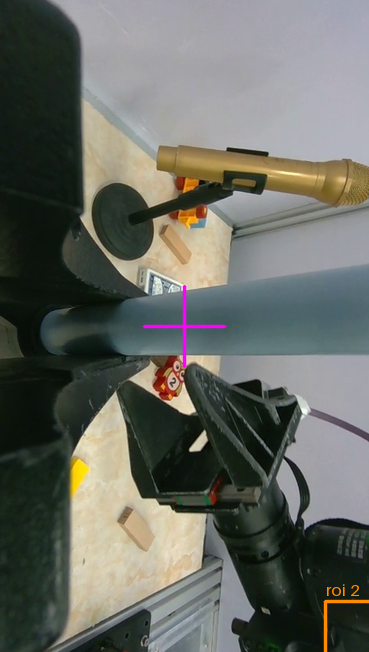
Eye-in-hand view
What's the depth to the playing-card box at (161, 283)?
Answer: ~0.558 meters
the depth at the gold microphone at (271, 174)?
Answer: ~0.358 meters
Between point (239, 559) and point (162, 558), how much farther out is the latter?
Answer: ~0.310 meters
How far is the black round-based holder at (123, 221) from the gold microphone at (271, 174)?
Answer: ~0.229 meters
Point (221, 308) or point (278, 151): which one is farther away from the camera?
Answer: point (278, 151)
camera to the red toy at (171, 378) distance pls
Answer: ~0.566 meters
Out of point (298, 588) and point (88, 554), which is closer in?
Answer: point (298, 588)
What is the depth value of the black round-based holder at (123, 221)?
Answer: ~0.499 meters
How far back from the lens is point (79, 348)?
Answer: ~0.122 meters
